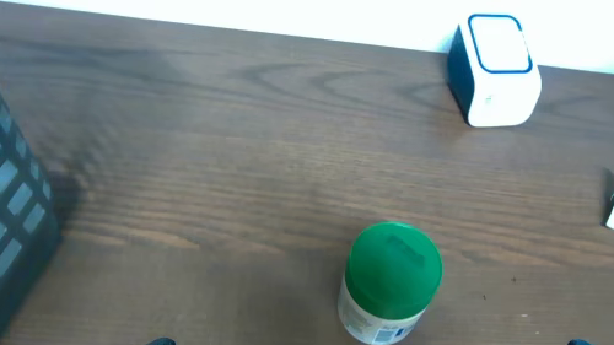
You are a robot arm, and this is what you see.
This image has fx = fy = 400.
Along the camera's viewing axis, the green-lidded jar near [392, 278] is 26.6 cm out.
A grasp on the green-lidded jar near [392, 278] requires a jaw opening of about 6.1 cm.
The longest side of the green-lidded jar near [392, 278] is approximately 9.9 cm.
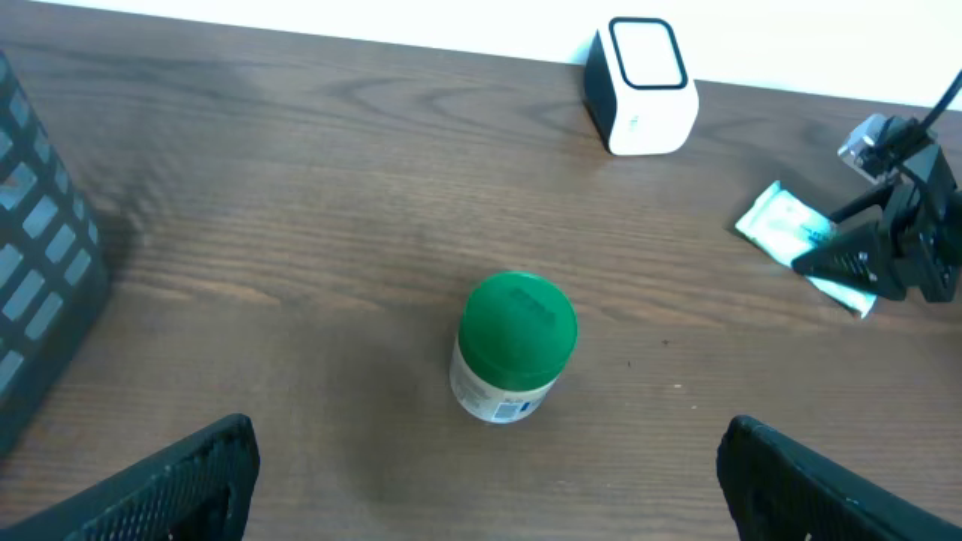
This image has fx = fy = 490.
Along the camera's viewing axis, the green-lidded jar near [516, 340] is 26.6 cm out.
